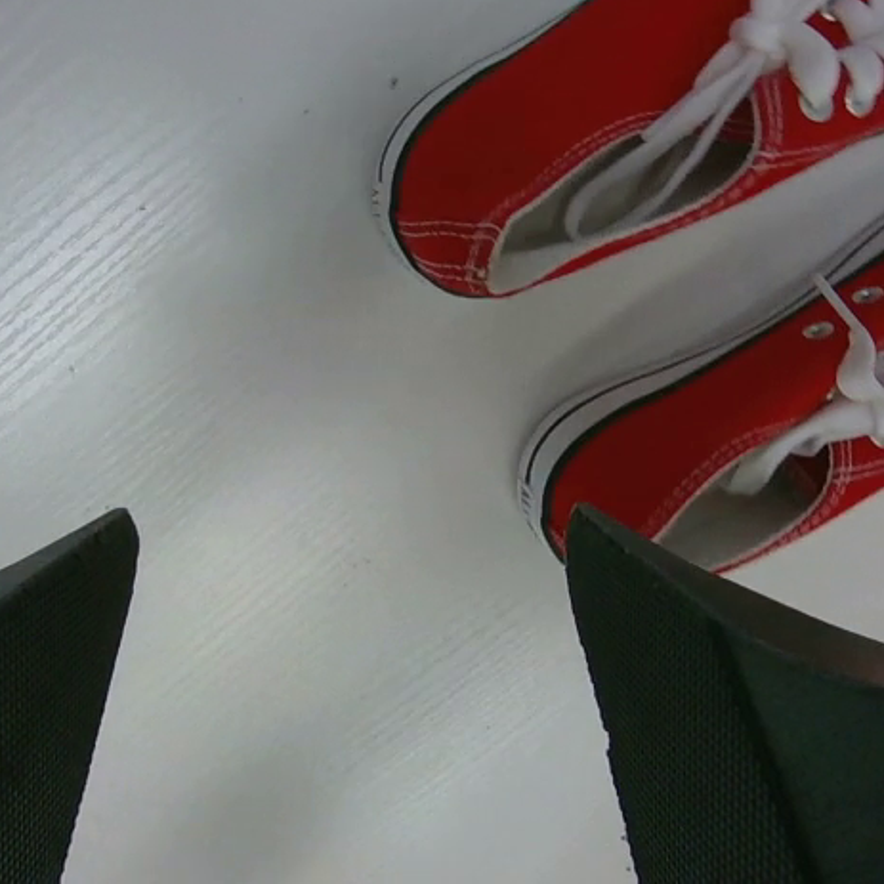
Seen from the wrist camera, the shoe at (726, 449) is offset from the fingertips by 11.1 cm to the right.
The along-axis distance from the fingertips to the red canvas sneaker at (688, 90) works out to 11.4 cm.
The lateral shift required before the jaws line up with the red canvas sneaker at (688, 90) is 9.1 cm to the right.
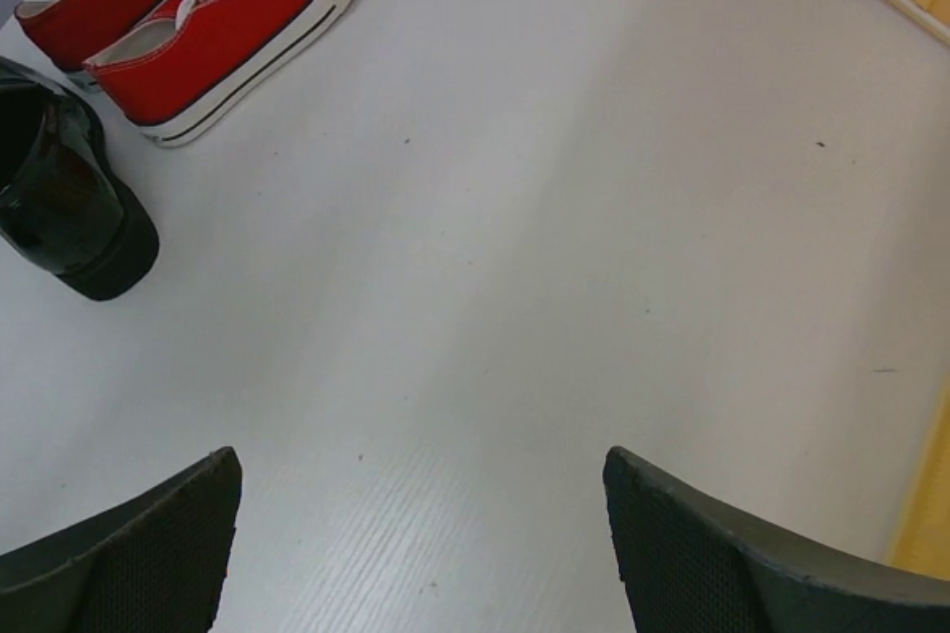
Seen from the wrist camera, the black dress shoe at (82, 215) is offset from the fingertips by 21.9 cm to the left.
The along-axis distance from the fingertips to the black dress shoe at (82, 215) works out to 26.1 cm.
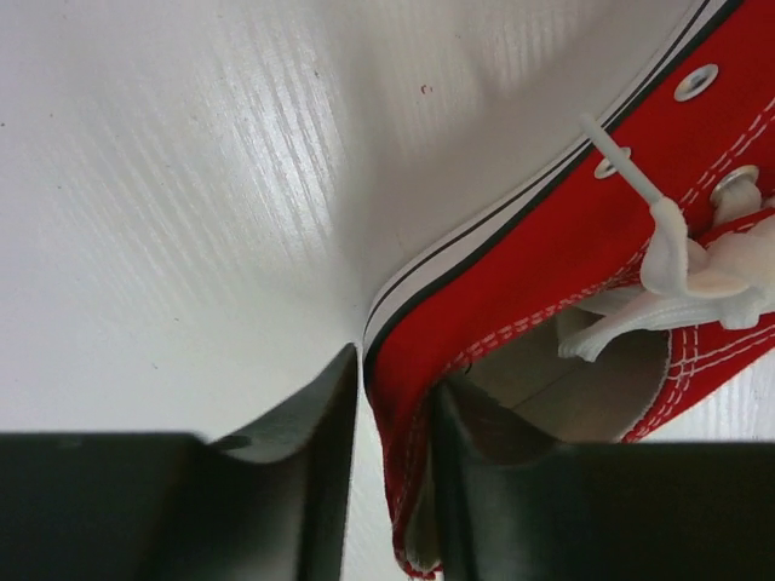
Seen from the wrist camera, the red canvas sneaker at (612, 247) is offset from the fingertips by 4.7 cm to the right.
